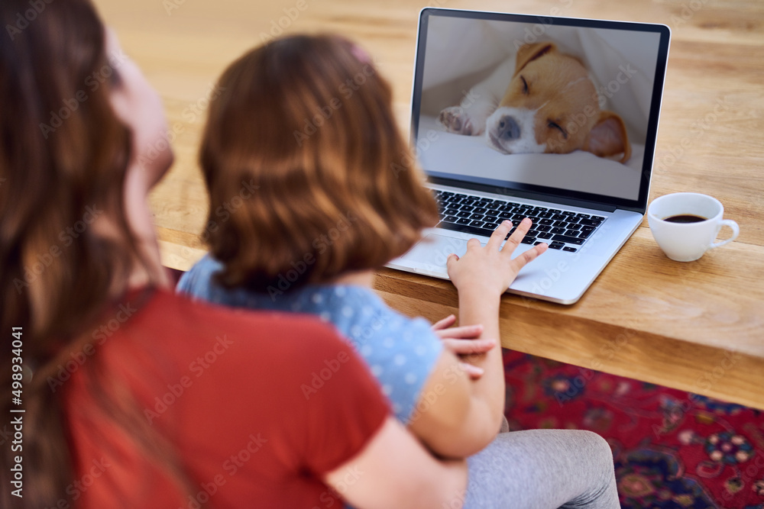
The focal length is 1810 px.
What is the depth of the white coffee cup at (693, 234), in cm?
236.6
